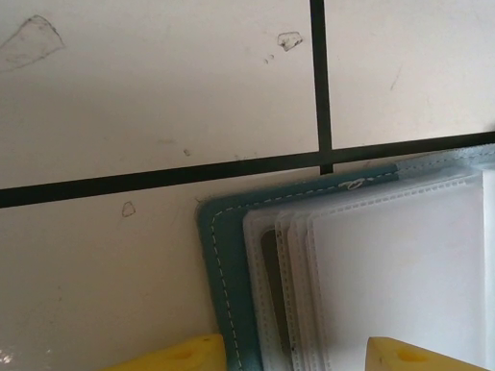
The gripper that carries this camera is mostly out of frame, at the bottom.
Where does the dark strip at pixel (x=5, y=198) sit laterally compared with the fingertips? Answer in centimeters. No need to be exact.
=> Left 6 centimeters.
